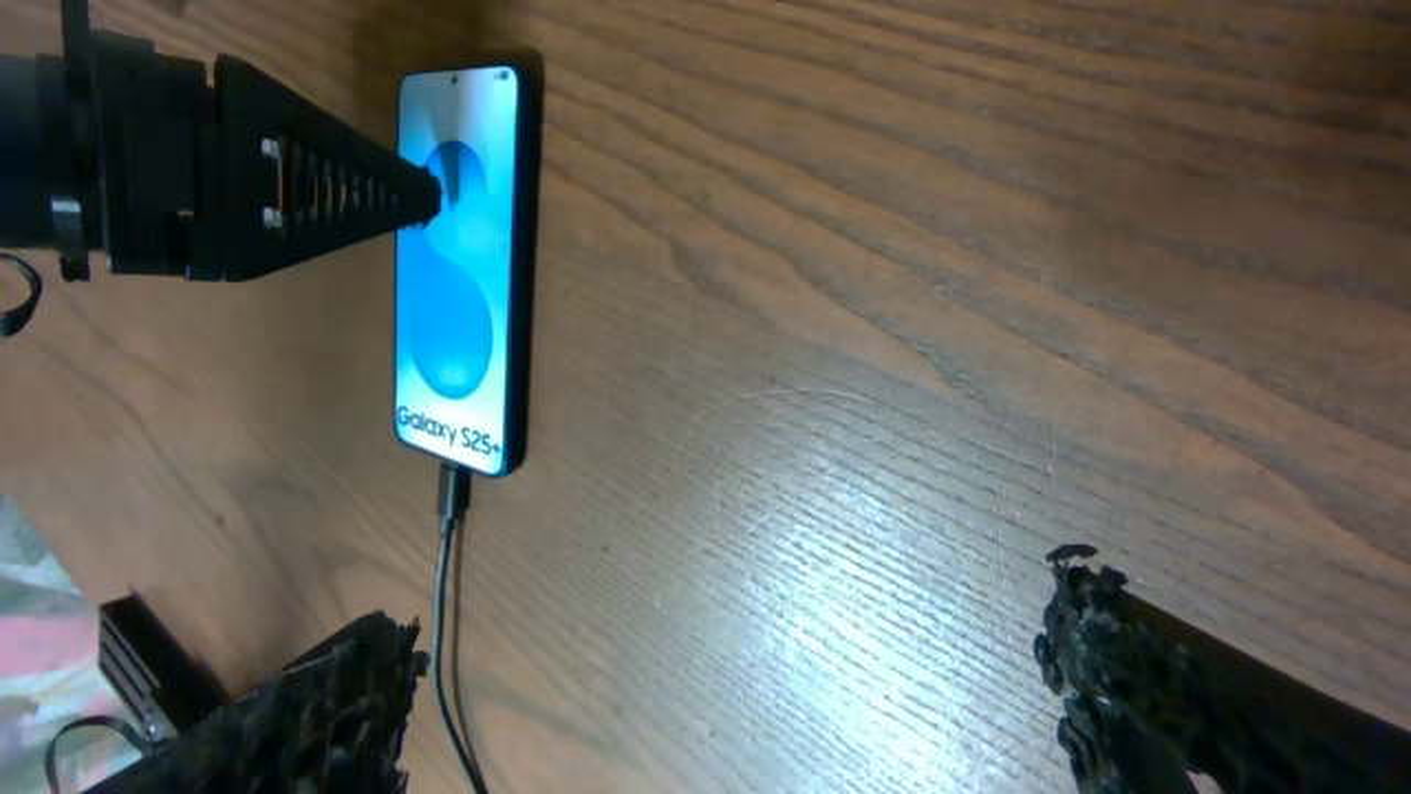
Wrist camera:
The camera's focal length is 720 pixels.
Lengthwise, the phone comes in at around 154 mm.
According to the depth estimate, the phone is 265 mm from the camera.
